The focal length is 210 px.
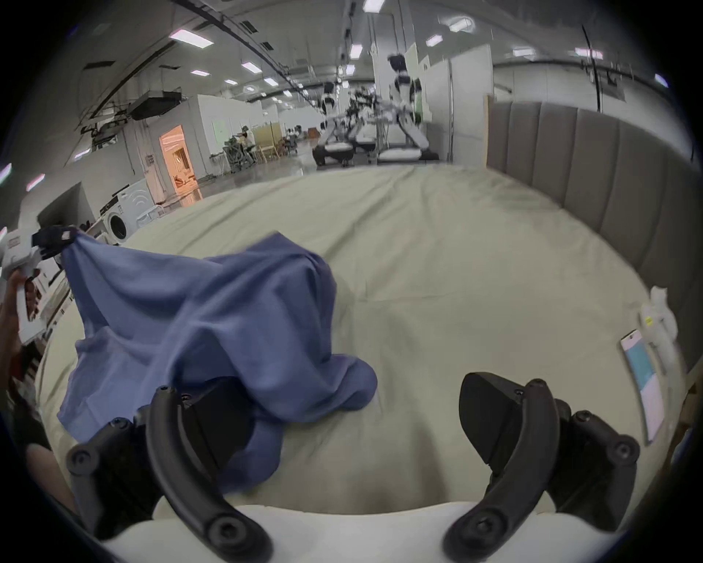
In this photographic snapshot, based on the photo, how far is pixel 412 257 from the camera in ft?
0.842

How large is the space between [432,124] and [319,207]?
373.2 cm

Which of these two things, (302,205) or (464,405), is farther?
(302,205)

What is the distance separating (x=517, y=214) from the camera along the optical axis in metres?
0.348

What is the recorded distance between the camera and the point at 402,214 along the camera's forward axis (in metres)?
0.360

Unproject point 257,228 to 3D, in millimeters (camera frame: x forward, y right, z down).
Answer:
(380, -187, -105)

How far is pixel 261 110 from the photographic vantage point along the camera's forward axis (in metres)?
5.369

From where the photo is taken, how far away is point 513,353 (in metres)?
0.140

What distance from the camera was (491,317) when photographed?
173 mm

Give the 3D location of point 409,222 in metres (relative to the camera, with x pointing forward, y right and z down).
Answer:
(0.335, 0.098, -0.100)

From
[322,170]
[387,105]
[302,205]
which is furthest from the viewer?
[322,170]

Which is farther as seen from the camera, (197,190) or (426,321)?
(197,190)

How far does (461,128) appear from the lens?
6.837ft

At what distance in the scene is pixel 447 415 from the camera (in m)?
0.116

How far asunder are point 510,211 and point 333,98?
3.688 m

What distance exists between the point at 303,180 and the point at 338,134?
3697 millimetres

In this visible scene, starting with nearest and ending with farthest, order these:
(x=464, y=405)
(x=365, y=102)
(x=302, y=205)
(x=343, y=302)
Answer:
1. (x=464, y=405)
2. (x=343, y=302)
3. (x=302, y=205)
4. (x=365, y=102)

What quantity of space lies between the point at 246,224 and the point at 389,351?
1.321 feet

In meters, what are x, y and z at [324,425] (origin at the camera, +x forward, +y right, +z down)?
(0.121, -0.018, 0.099)

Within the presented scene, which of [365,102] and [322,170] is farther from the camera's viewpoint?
[322,170]

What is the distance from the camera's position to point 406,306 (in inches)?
7.79

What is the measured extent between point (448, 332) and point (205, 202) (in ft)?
3.176

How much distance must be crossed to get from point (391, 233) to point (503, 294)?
0.591 ft
